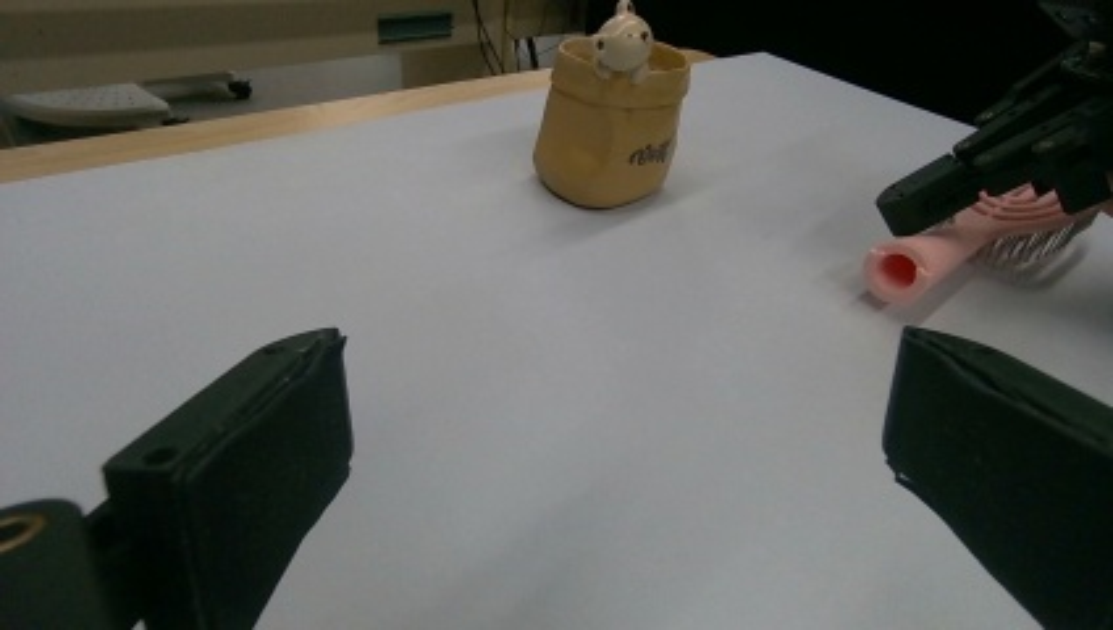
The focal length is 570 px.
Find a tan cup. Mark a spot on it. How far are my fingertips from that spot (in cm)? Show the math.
Where the fingertips would meet: pixel (605, 352), depth: about 11.4 cm
Tan cup: pixel (605, 150), depth: about 30.7 cm
Ahead = object depth - fingertip depth = 30.7 - 11.4 = 19.3 cm
Right of the fingertips: about 1.6 cm
Down from the fingertips: about -9.6 cm
Straight-line distance = sqrt(ahead^2 + right^2 + down^2) = sqrt(19.3^2 + 1.6^2 + (-9.6)^2) = 21.6 cm
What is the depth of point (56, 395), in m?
0.19
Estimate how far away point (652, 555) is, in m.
0.17
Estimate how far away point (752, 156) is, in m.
0.42
